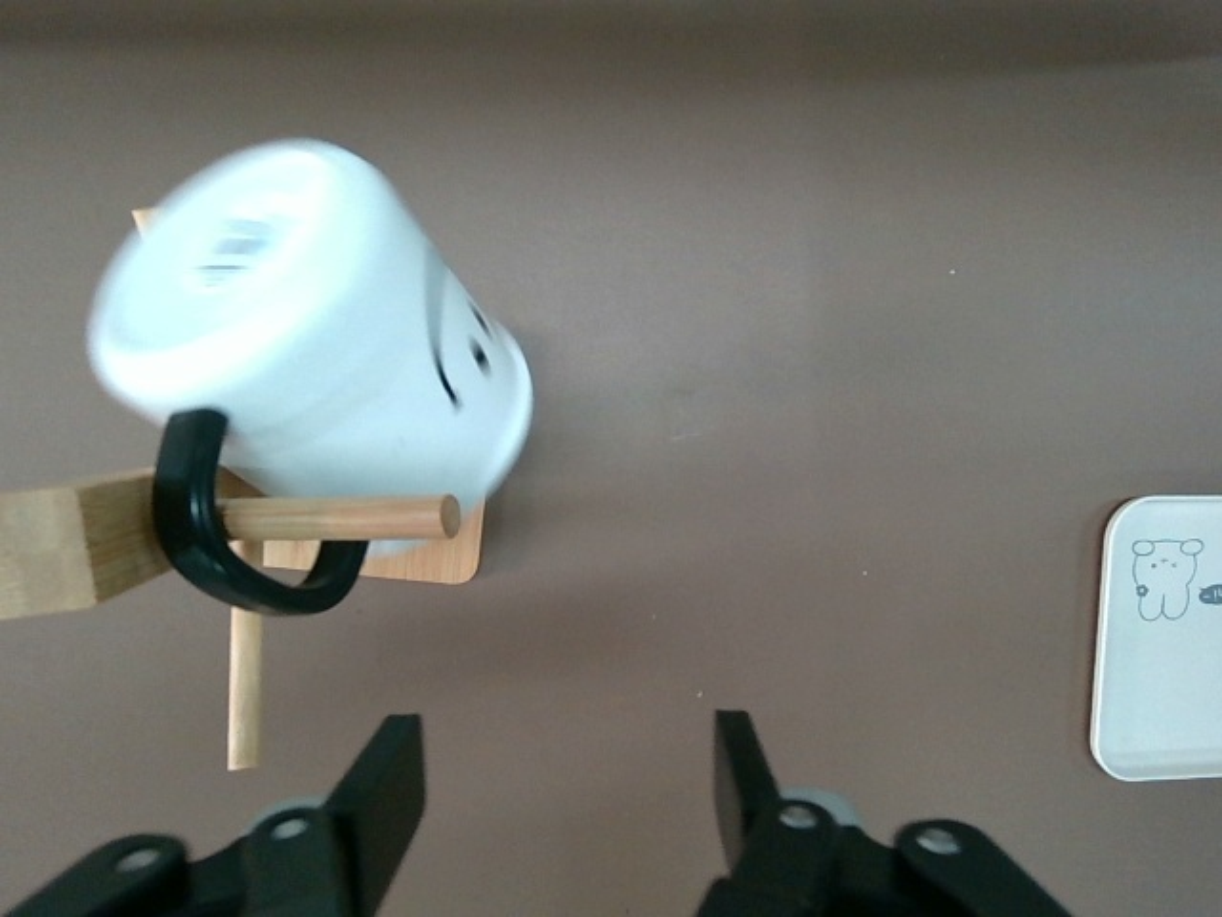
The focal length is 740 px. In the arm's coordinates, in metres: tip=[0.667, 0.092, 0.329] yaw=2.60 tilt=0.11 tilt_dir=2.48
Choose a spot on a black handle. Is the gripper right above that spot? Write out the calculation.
Black handle: pixel (193, 535)
Where the gripper would land: (548, 511)
Gap right in the image ≈ -0.084 m
Gap up in the image ≈ 0.048 m (as if seen from straight overhead; perspective puts the point's pixel below the landing spot)
Image right, in the arm's axes = (cos(yaw), sin(yaw)) = (cos(2.60), sin(2.60)) = (-0.857, 0.516)
Image up, in the arm's axes = (-sin(yaw), cos(yaw)) = (-0.516, -0.857)
Move = gap right · image right + gap up · image up = -0.084 · (-0.857, 0.516) + 0.048 · (-0.516, -0.857) = (0.047, -0.084) m
New position = tip + move = (0.667, 0.092) + (0.047, -0.084) = (0.714, 0.008) m
Length of the move = √(0.047² + (-0.084)²) = 0.096 m
Lined up (within 0.02 m)? 0.096 ≥ 0.02, so no
